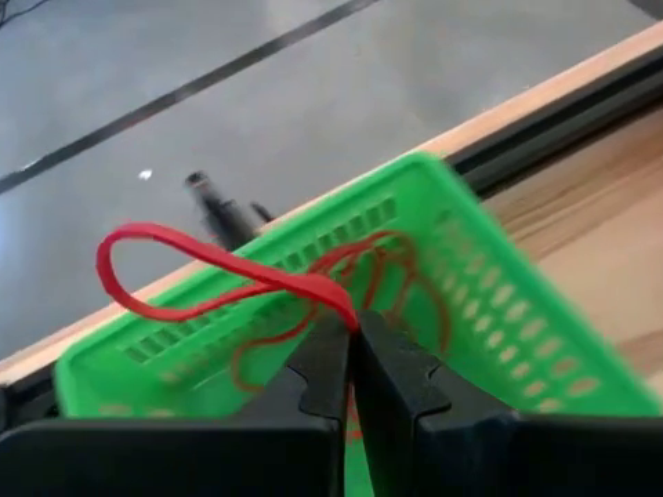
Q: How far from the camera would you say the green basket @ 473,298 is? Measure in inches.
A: The camera is 6.5 in from the green basket @ 473,298.
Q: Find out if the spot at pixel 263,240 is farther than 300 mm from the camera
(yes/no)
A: no
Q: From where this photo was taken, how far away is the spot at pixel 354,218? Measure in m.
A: Close to 0.165 m.
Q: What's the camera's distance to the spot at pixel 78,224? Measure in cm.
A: It's roughly 137.6 cm from the lens.
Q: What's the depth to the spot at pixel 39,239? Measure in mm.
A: 1378 mm or so.
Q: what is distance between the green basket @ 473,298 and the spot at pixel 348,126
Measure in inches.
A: Approximately 49.5 in.
